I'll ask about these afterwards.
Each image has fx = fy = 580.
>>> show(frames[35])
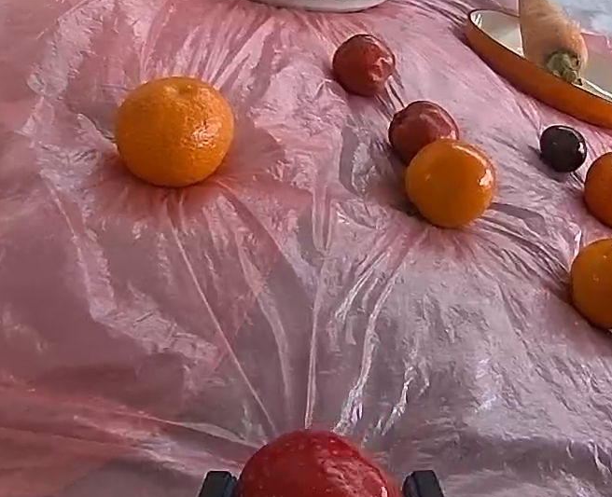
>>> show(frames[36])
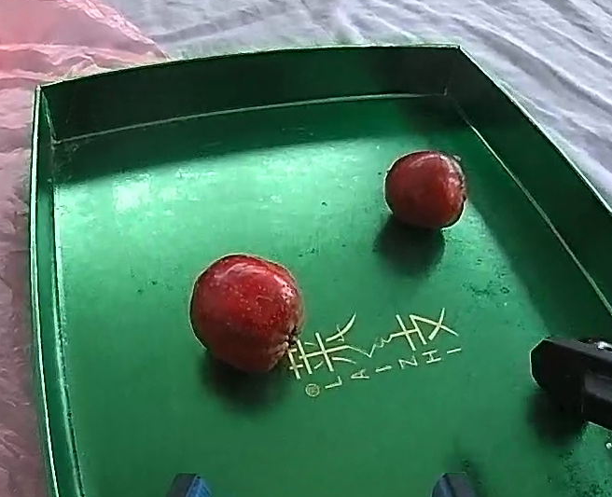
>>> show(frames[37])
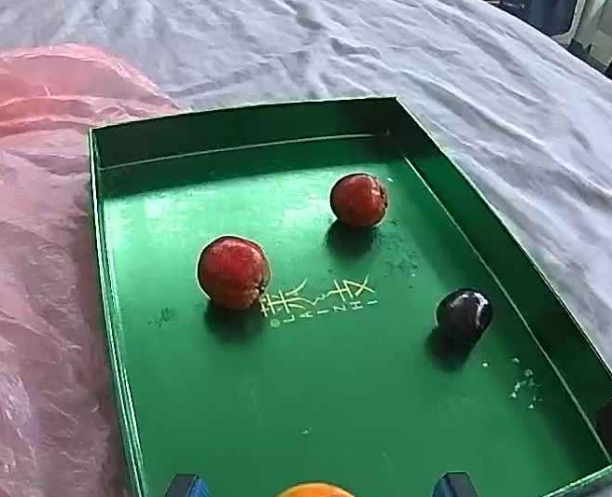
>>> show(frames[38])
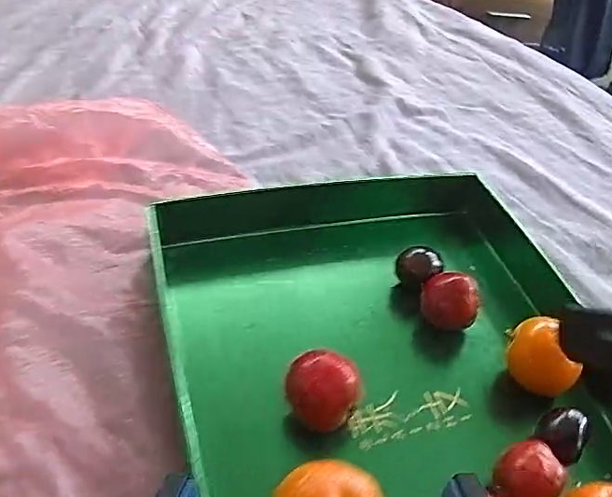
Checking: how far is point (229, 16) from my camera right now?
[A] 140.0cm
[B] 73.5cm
B
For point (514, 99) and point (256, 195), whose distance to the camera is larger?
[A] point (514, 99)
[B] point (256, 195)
A
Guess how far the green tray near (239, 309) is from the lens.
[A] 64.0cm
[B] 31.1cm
B
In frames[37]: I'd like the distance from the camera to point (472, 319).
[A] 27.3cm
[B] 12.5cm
A
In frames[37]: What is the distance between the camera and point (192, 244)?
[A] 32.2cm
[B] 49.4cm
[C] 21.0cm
A
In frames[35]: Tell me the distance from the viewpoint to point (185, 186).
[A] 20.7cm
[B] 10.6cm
A
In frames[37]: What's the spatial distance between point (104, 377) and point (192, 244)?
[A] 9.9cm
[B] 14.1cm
A
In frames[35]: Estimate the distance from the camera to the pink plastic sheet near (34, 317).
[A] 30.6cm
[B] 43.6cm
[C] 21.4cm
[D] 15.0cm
D
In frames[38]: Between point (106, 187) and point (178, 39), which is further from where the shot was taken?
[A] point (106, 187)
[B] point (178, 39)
B
